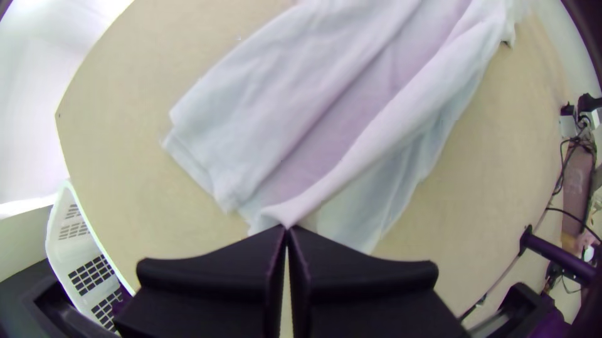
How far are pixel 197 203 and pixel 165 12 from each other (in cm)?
26.3

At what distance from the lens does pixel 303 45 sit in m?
0.20

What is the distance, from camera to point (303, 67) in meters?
0.20

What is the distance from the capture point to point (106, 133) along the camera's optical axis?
0.22m

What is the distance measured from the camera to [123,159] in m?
0.22

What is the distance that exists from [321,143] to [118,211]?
28.3 cm

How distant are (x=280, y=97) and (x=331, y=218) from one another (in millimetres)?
128

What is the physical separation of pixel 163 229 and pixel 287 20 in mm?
282

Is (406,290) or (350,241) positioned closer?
(406,290)

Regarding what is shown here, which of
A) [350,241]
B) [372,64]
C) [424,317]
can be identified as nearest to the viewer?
[424,317]

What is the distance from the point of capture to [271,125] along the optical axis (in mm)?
207

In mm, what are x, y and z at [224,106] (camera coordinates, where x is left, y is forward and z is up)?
(62, 208, 68)

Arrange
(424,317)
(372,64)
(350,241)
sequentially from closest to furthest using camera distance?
1. (424,317)
2. (372,64)
3. (350,241)

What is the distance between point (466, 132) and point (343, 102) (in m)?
0.17

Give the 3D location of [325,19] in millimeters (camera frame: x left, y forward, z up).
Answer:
(-44, 189, 168)

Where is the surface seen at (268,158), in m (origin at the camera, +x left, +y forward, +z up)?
(0.017, 0.210, 0.015)

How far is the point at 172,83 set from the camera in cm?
20.9

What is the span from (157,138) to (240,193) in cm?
12.0

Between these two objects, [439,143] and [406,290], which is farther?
[439,143]

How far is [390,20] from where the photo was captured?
0.599ft

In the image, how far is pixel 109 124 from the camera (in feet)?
0.73

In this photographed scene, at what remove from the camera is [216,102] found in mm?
208
